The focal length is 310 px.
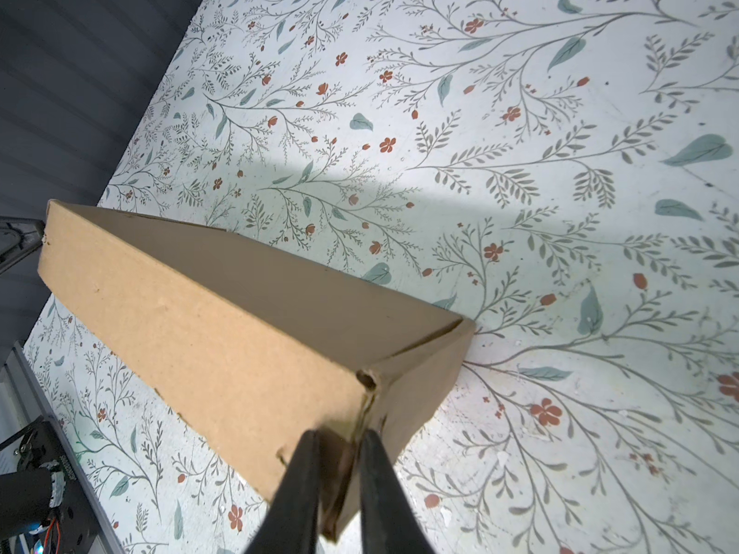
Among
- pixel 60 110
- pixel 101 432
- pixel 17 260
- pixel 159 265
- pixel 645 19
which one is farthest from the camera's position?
pixel 60 110

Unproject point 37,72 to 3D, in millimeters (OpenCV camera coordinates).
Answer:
(-510, -294, 422)

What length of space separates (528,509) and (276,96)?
1.496ft

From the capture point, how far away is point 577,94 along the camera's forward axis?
25.4 centimetres

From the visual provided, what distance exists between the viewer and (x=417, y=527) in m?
0.063

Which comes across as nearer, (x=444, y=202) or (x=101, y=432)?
(x=444, y=202)

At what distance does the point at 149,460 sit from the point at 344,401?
0.360m

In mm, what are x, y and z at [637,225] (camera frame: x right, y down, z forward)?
(172, -32, 219)

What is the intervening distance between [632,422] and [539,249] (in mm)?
109

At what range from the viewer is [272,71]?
407 millimetres

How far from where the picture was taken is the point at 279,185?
351 mm

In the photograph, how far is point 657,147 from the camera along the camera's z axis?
22.6 cm

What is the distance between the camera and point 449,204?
27.0 centimetres

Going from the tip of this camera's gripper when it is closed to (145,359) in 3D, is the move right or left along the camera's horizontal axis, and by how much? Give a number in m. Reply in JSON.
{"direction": "left", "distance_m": 0.094}

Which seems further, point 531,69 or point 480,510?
point 531,69

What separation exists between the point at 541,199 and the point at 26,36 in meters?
0.705

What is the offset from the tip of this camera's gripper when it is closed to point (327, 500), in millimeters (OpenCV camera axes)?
(-2, 12, -4)

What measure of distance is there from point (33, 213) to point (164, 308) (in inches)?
23.34

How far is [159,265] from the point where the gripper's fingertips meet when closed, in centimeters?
11.0

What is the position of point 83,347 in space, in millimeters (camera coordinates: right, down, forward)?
(-417, 97, 417)

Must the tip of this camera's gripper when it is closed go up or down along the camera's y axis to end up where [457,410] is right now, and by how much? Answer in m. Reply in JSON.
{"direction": "down", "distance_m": 0.040}

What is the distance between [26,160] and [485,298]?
2.268 feet

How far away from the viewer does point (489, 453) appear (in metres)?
0.217

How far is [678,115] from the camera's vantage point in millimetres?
226

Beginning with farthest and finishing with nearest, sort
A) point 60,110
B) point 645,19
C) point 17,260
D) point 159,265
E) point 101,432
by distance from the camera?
point 60,110, point 101,432, point 645,19, point 17,260, point 159,265

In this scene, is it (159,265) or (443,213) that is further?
(443,213)

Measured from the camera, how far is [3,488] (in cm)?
30.9
